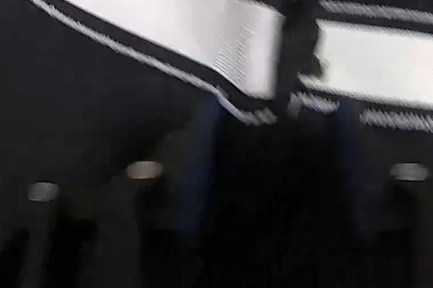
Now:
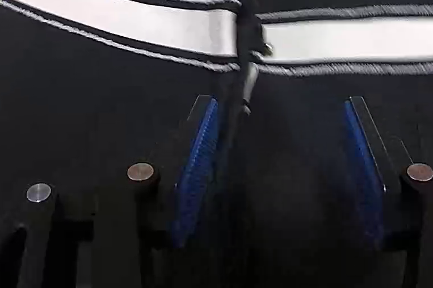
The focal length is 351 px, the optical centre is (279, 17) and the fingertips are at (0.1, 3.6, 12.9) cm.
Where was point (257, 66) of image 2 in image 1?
[299, 96]
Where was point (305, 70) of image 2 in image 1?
[378, 116]
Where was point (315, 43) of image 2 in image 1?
[402, 71]
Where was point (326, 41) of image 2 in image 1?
[420, 71]
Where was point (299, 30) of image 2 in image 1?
[378, 41]
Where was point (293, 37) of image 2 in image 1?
[366, 52]
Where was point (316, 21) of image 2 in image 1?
[409, 31]
